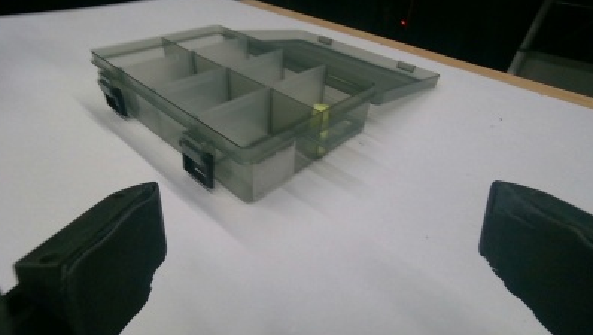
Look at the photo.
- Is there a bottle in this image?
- No.
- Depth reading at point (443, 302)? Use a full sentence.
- Seen from the camera, point (443, 302) lies at a depth of 15.2 cm.
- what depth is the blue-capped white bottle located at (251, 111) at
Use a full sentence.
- I don't see a blue-capped white bottle.
